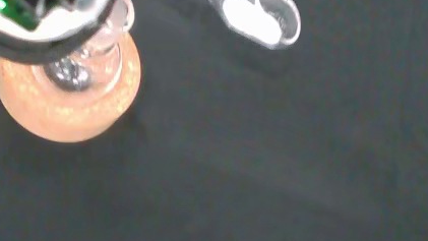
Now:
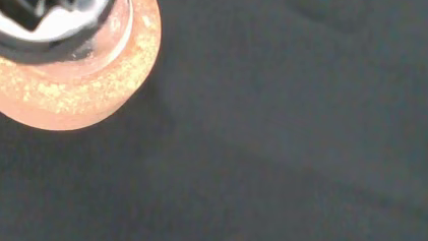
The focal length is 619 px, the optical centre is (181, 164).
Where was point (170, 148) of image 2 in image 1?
[146, 159]
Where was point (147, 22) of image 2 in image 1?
[131, 67]
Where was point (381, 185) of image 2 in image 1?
[302, 191]
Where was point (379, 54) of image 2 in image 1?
[300, 96]
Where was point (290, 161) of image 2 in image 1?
[234, 171]
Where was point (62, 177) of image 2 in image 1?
[68, 177]
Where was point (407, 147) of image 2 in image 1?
[321, 164]
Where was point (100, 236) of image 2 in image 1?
[95, 220]
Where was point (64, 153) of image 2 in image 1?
[69, 159]
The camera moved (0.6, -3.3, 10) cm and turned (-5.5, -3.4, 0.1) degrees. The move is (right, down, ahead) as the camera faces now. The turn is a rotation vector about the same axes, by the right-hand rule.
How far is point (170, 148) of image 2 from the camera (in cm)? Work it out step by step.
In image 1: (146, 159)
Lens distortion: small
Corrected for the turn = (146, 159) rotated by (5.5, 3.4, -0.1) degrees = (183, 99)
Parallax in y = 99 - 148 = -49 px
Pixels from centre = 99 - 164 = -65 px
Depth = (focal length * move down - pixels from centre * move ahead) / parallax = (619 * (-3.3) - (-65) * 10) / (-49) = (-2042.7 - (-650)) / (-49) = -1392.7 / (-49) = 28.4 cm
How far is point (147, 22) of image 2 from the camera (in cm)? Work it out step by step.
In image 1: (131, 67)
Lens distortion: small
Corrected for the turn = (131, 67) rotated by (5.5, 3.4, -0.1) degrees = (167, 5)
Parallax in x = 167 - 147 = 20 px
Pixels from centre = 167 - 181 = -14 px
Depth = (focal length * move right - pixels from centre * move ahead) / parallax = (619 * 0.6 - (-14) * 10) / 20 = (371.4 - (-140)) / 20 = 511.4 / 20 = 25.6 cm
